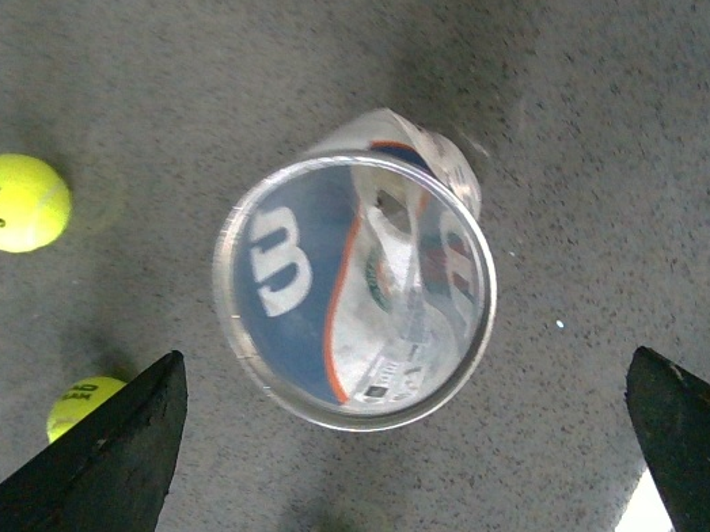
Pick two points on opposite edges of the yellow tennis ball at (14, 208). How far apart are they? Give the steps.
Actual size ~ 6.9 cm
Opposite edges: (14, 155), (14, 251)
Size in the image = 251 - 155 = 96 px
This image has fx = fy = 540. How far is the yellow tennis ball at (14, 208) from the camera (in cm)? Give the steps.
Distance from the camera = focal length * actual size / size in the image = 540 * 6.9 / 96 = 38.8 cm
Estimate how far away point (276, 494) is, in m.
0.421
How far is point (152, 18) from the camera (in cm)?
36.6
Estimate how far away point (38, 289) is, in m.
0.448
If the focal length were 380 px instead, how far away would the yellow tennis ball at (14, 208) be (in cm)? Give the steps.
Distance from the camera = focal length * actual size / size in the image = 380 * 6.9 / 96 = 27.3 cm
